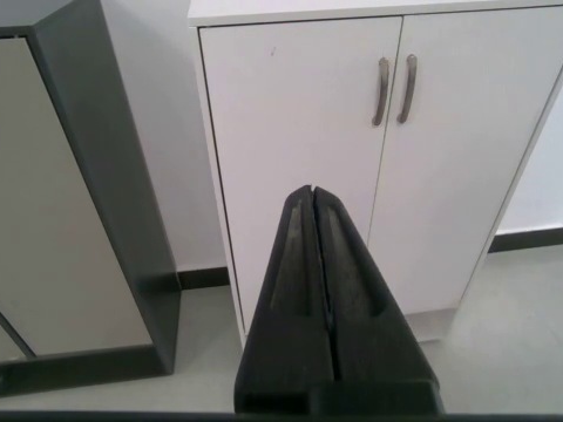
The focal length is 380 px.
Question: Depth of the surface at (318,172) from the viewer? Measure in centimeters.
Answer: Around 54.5 cm.

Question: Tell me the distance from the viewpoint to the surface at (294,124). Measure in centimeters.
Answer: Around 49.5 cm.

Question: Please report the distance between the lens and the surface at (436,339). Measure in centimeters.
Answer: Around 87.3 cm.

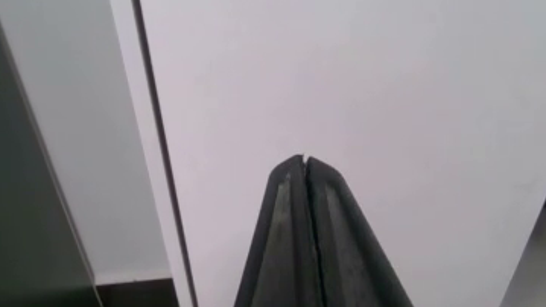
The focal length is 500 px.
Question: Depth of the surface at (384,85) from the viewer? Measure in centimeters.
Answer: Around 24.9 cm.

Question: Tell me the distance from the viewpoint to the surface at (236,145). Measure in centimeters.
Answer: Around 25.8 cm.

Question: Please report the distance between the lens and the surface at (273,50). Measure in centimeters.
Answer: Around 23.2 cm.

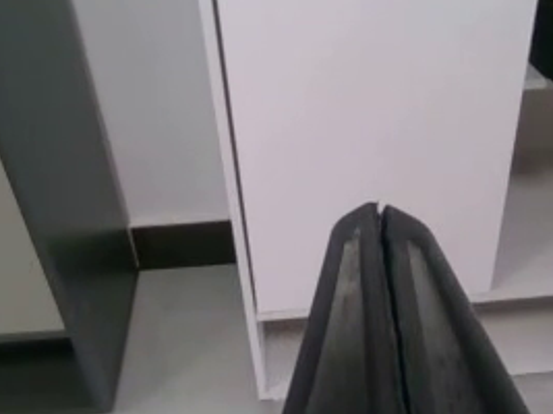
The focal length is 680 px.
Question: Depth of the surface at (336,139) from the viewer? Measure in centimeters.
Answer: Around 53.8 cm.

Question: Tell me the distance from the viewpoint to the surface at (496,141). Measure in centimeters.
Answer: Around 53.9 cm.

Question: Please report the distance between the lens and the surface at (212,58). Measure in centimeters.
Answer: Around 49.9 cm.

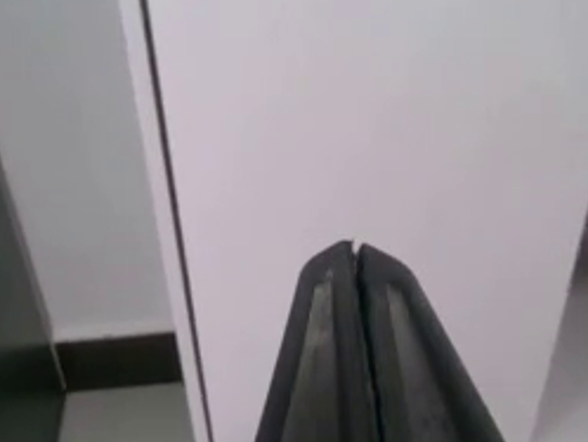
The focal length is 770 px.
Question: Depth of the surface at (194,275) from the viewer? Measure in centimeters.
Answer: Around 43.2 cm.

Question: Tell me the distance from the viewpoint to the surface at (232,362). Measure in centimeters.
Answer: Around 47.0 cm.

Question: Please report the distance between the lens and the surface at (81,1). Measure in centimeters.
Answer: Around 60.0 cm.

